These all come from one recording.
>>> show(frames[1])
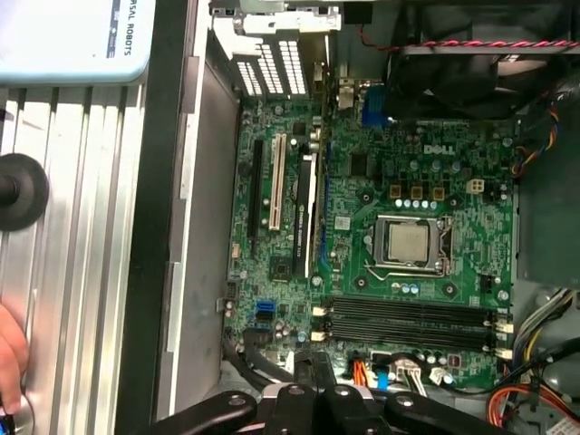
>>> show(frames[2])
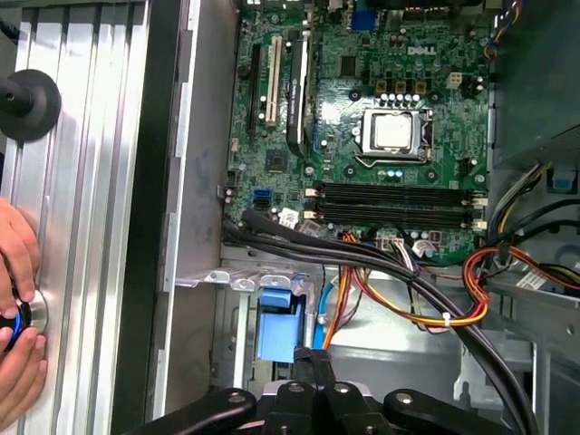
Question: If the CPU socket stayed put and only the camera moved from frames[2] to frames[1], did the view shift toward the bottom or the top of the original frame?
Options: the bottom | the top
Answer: the top

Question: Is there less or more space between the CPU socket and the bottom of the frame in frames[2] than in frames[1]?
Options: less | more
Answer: more

